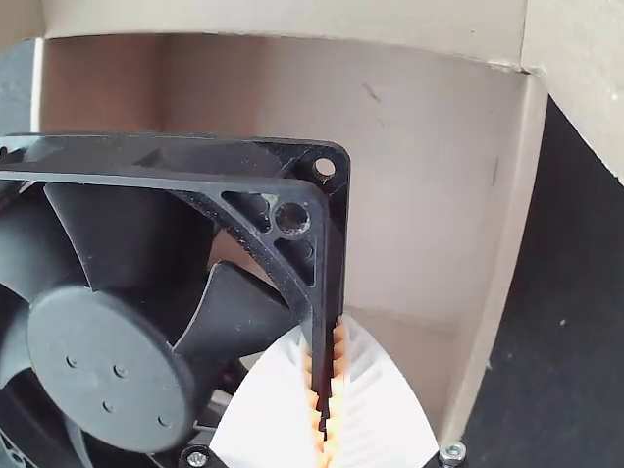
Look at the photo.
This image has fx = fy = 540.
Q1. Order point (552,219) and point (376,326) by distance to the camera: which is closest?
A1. point (552,219)

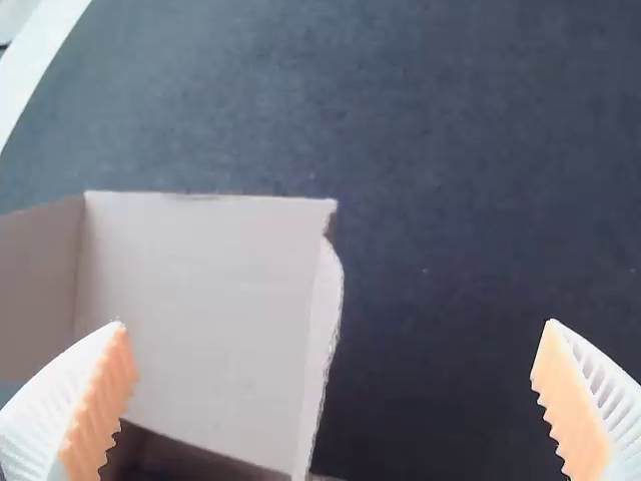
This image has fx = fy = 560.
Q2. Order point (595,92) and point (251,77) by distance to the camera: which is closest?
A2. point (595,92)

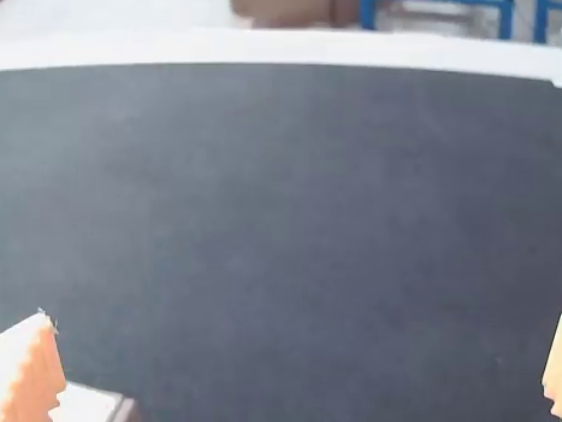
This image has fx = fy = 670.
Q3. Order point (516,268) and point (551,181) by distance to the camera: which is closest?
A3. point (516,268)

